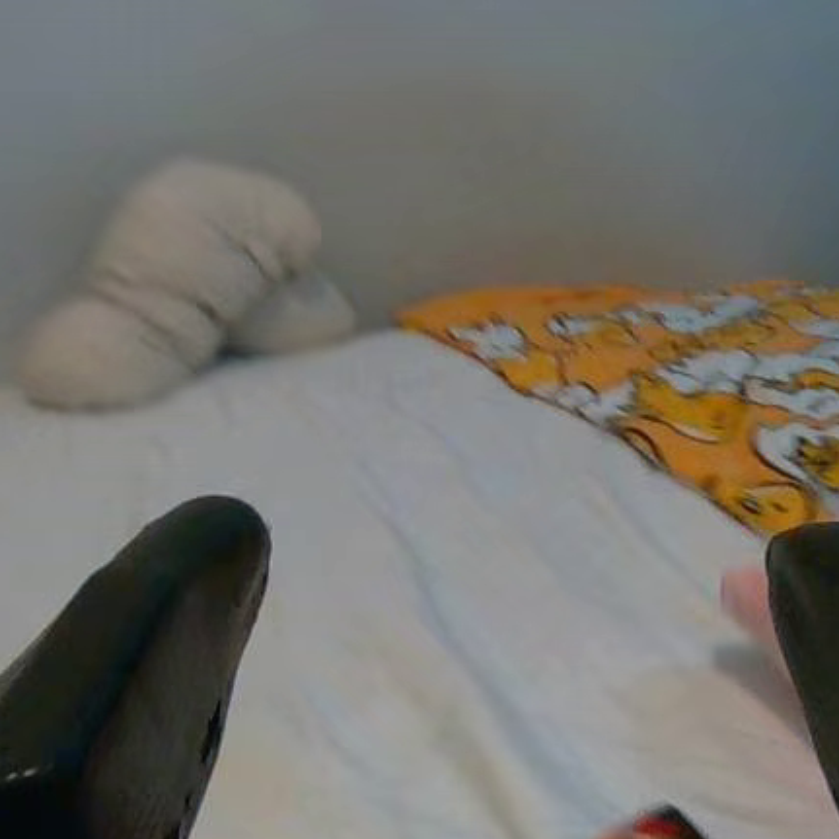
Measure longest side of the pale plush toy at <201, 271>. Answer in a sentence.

I make the pale plush toy at <201, 271> about 36.6 centimeters.

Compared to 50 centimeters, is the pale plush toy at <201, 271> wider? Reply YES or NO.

NO

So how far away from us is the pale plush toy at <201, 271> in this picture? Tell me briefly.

Maybe 96.1 centimeters.

